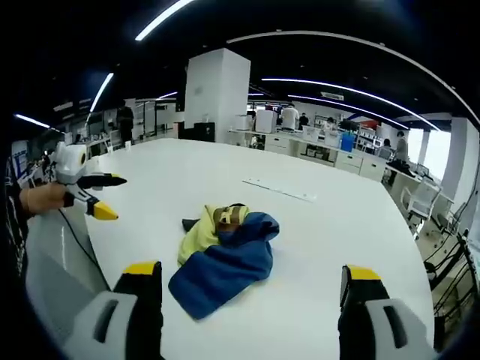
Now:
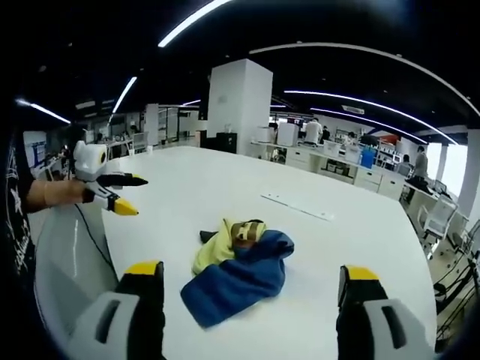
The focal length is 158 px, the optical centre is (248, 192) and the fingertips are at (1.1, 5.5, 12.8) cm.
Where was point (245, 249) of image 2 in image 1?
[229, 233]
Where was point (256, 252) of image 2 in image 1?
[240, 235]
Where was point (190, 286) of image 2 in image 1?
[177, 277]
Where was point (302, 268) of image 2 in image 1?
[289, 249]
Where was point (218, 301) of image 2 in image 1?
[207, 289]
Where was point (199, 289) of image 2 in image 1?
[187, 279]
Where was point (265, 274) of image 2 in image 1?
[253, 258]
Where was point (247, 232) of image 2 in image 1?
[230, 216]
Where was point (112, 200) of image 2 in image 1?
[92, 204]
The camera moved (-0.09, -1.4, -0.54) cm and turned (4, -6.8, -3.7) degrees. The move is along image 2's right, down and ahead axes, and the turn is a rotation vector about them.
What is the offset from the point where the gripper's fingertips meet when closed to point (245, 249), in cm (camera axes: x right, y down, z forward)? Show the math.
In image 1: (229, 233)
Lens distortion: small
Corrected for the turn = (229, 233) rotated by (-4, 6.8, 3.7) degrees = (245, 244)
Disparity in y = 244 - 249 = -5 px, too small to triangulate
Depth by eye ≈ 28.7 cm
Right of the camera ≈ -0.6 cm
Down from the camera ≈ 10.8 cm
Offset = (right, down, depth) - fingertips = (-0.6, 10.8, 28.7) - (1.1, 5.5, 12.8) = (-1.7, 5.3, 15.9) cm
Would closing now pinch that exact spot? no
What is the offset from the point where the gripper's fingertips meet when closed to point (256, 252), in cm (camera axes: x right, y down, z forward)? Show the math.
In image 1: (240, 235)
Lens distortion: small
Corrected for the turn = (240, 235) rotated by (-4, 6.8, 3.7) degrees = (256, 247)
Disparity in y = 247 - 252 = -5 px, too small to triangulate
Depth by eye ≈ 28.0 cm
Right of the camera ≈ 1.4 cm
Down from the camera ≈ 11.2 cm
Offset = (right, down, depth) - fingertips = (1.4, 11.2, 28.0) - (1.1, 5.5, 12.8) = (0.3, 5.7, 15.2) cm
Would closing now pinch that exact spot? no
